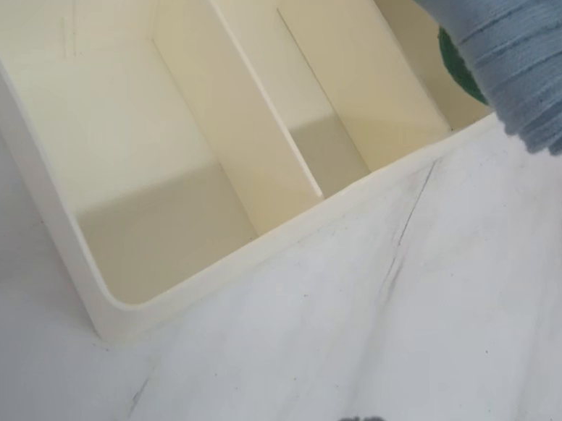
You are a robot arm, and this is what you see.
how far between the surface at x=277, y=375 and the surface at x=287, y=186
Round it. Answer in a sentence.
The surface at x=277, y=375 and the surface at x=287, y=186 sit about 8 cm from each other.
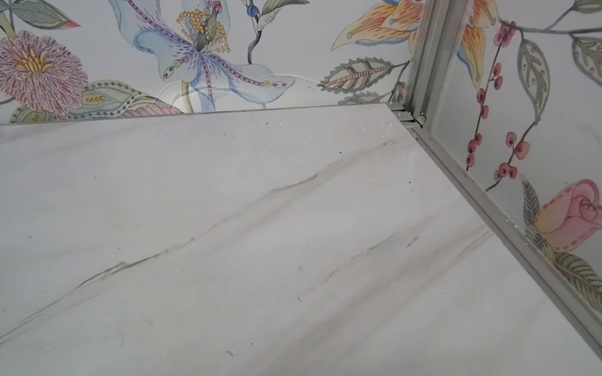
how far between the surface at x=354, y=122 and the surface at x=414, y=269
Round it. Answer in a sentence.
The surface at x=354, y=122 and the surface at x=414, y=269 sit about 21 cm from each other.
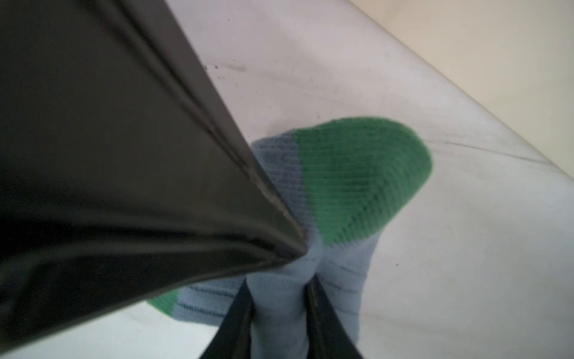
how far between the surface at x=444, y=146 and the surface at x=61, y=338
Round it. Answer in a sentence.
The surface at x=444, y=146 and the surface at x=61, y=338 sit about 23 cm from each other.
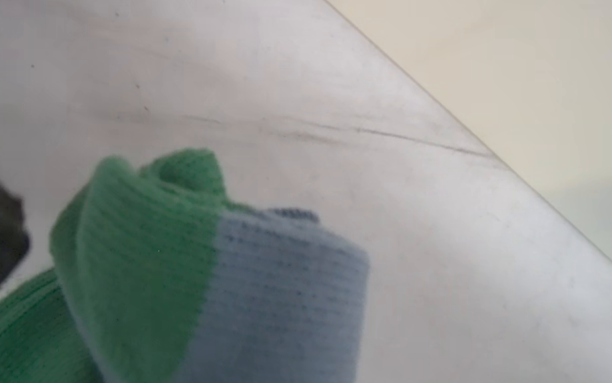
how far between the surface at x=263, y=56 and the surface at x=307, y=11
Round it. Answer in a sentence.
The surface at x=263, y=56 and the surface at x=307, y=11 sit about 2 cm from each other.
